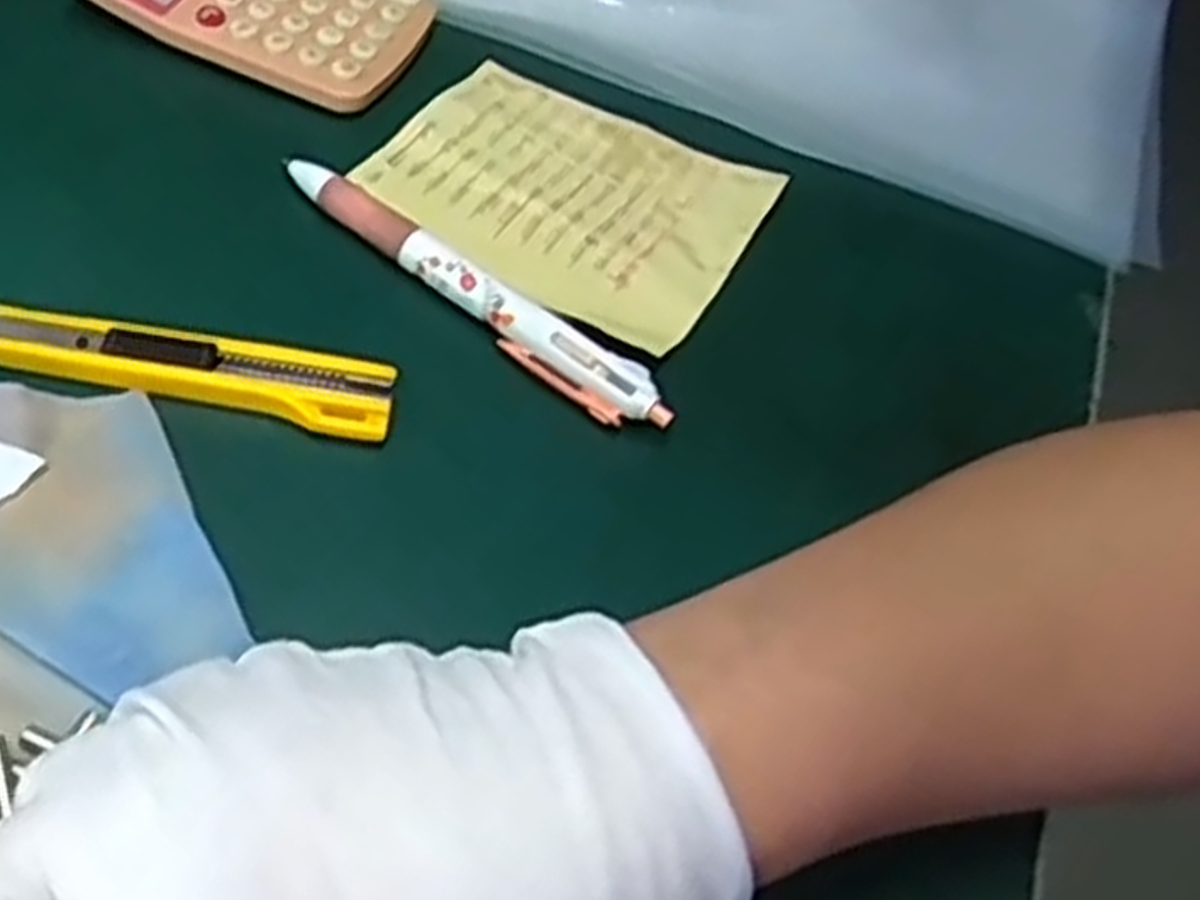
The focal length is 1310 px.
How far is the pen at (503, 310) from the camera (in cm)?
38.6
